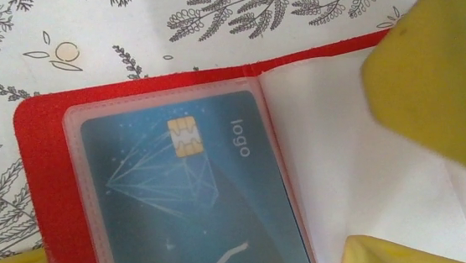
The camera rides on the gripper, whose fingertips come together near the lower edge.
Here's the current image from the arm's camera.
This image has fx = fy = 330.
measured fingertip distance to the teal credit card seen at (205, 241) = 0.9 cm
